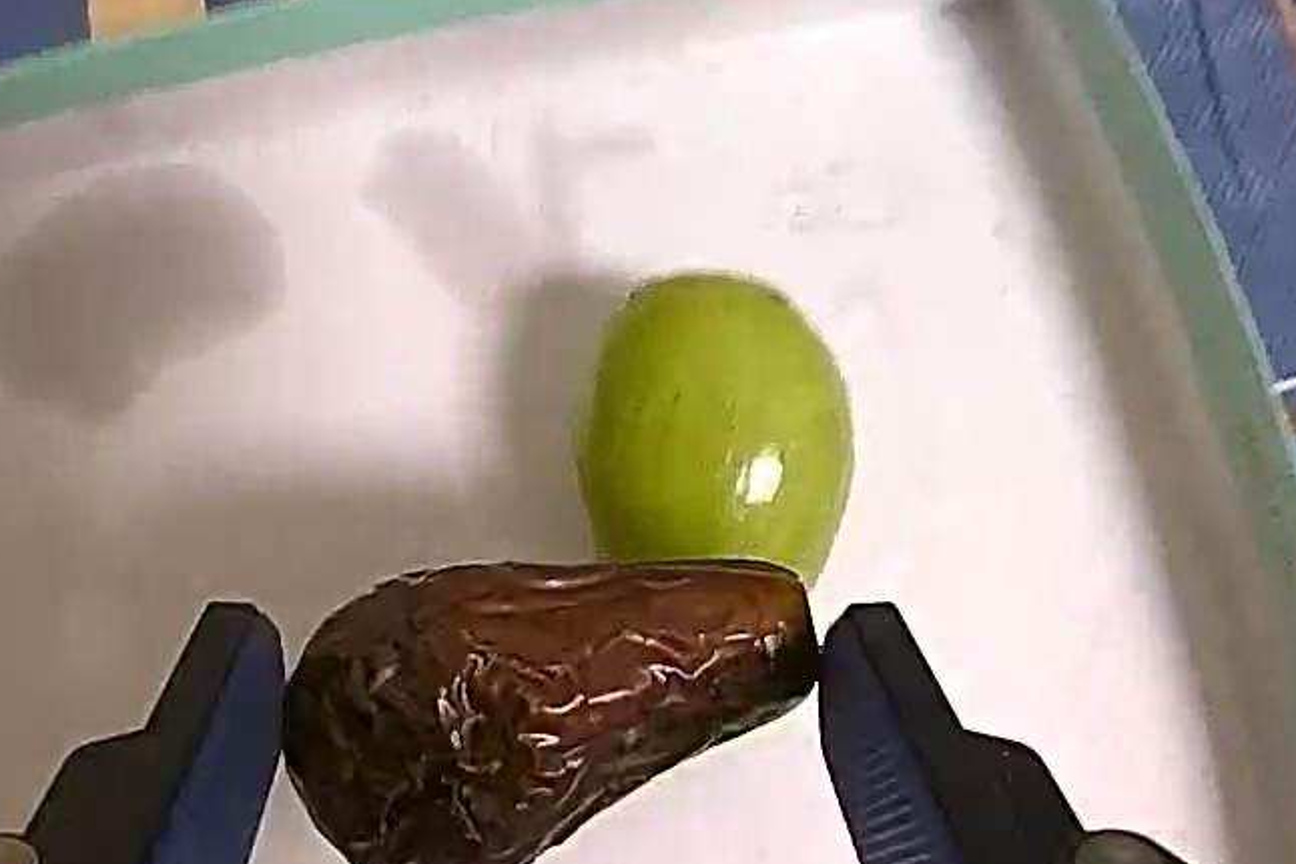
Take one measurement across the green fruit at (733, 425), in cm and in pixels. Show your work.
Actual size ≈ 3.6 cm
Edge pixels: (585, 407), (851, 440)
Apparent size = √((851 - 585)² + (440 - 407)²) = 268 px
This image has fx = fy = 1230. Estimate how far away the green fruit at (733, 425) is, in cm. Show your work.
Depth = focal length × actual size / apparent size = 1230 × 3.6 / 268 = 16.5 cm
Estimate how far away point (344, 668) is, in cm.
11.1
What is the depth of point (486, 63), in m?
0.220
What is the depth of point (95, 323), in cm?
21.4
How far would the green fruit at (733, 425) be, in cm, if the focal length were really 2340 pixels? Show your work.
Depth = focal length × actual size / apparent size = 2340 × 3.6 / 268 = 31.4 cm
